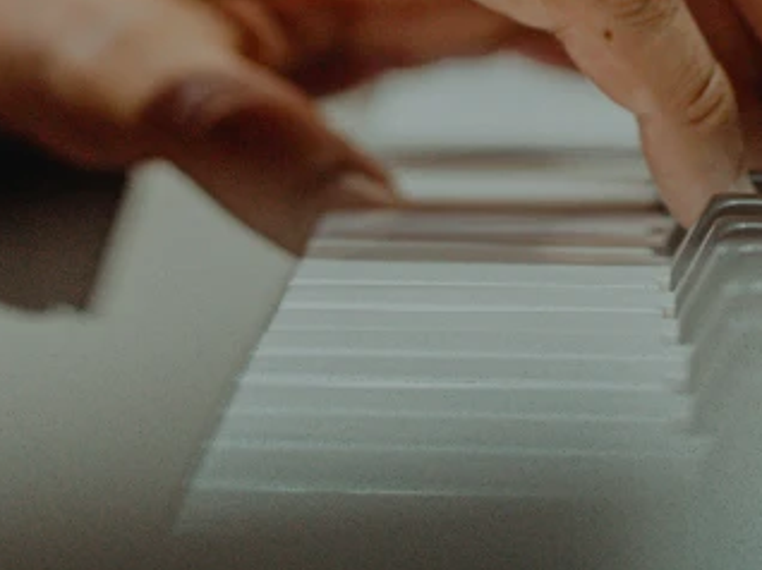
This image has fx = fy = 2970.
From where the picture was taken, the white piano key located at (451, 396) is about 32.9 centimetres away.
The scene depth at point (236, 154) is 45.7 centimetres.
In camera coordinates, point (44, 94) has a depth of 48.4 centimetres.
The camera is separated from point (94, 130) by 48.0 centimetres.
